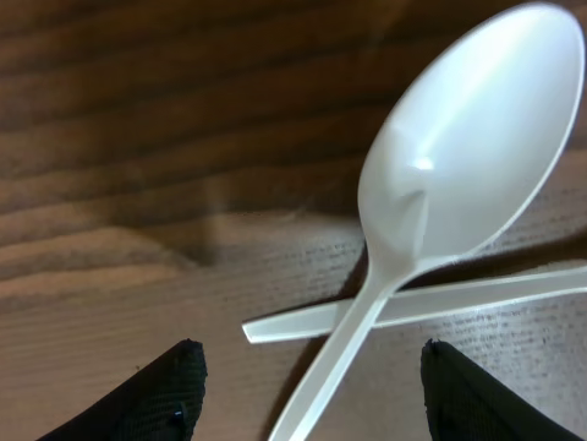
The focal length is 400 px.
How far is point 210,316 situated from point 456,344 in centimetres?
7.8

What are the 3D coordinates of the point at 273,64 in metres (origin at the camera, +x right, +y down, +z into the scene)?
(-0.005, -0.035, 0.090)

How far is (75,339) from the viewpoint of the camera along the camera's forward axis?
0.441ft

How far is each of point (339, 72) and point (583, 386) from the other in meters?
0.129

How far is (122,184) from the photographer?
10.7 centimetres

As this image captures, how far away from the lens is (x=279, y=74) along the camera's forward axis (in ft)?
0.299

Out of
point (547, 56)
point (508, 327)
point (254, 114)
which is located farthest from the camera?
point (508, 327)

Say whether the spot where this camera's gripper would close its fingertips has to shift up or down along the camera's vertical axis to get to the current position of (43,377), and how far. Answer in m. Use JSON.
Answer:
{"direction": "down", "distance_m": 0.023}

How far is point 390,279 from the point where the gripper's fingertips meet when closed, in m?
0.030

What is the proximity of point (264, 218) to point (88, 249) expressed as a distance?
0.053 m

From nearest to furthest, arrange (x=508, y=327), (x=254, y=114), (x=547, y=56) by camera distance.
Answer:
(x=547, y=56)
(x=254, y=114)
(x=508, y=327)

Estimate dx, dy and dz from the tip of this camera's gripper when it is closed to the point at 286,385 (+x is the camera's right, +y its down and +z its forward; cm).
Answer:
(-0.5, 2.3, 4.1)

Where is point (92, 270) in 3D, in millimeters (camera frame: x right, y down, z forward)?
(-60, 15, 121)

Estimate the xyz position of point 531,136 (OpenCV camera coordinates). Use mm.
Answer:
(50, -17, 80)

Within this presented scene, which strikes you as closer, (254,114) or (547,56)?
(547,56)

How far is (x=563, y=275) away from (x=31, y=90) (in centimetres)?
14.1

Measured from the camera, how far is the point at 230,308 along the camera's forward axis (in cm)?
12.3

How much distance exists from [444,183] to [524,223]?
0.032 metres

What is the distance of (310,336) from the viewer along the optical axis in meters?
0.126

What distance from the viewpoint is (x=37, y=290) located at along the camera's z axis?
126 millimetres

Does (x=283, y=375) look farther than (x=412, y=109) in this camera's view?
Yes

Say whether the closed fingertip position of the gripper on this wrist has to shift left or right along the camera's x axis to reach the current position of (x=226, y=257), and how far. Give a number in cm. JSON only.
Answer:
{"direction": "left", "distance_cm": 2.2}

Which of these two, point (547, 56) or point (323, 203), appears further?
point (323, 203)

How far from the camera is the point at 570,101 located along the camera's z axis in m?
0.077

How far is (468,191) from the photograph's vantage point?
87 mm

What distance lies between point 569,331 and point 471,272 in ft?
0.132

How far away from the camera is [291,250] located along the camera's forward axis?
0.368 feet
